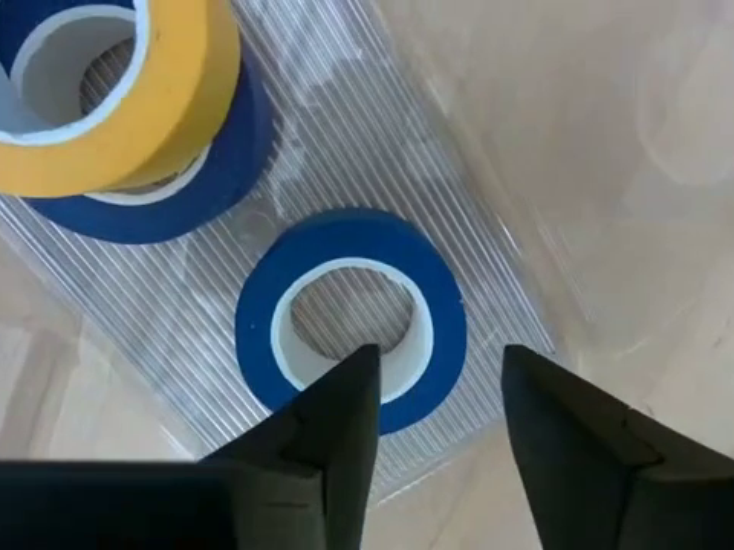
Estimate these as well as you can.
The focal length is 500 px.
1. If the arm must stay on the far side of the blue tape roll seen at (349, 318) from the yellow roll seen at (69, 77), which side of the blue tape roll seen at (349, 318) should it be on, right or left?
Right
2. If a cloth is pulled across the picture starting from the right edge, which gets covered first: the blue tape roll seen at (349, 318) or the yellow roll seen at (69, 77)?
The blue tape roll
